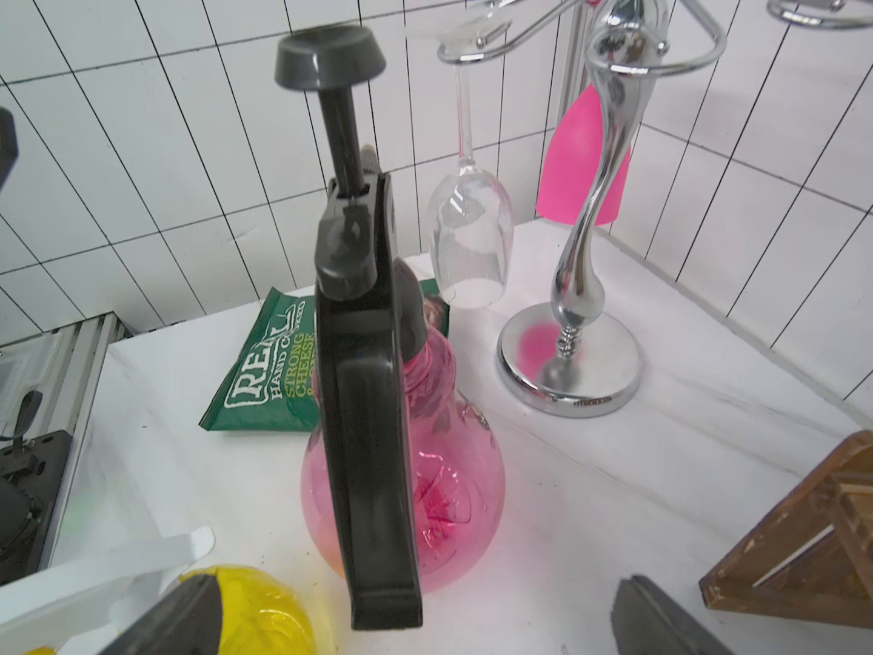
Aligning the fingers with the handle at (642, 74), as seen in the wrist camera, takes a vertical move of 0.121 m up.
The scene depth at the handle at (642, 74) is 0.217 m.
In the wrist camera view, aligning the jaws with the pink pump sprayer at (574, 150) takes a move of 0.136 m to the right and 0.086 m up.
Compared with the fingertips, the handle at (642, 74) sits off to the side by 0.118 m to the right.
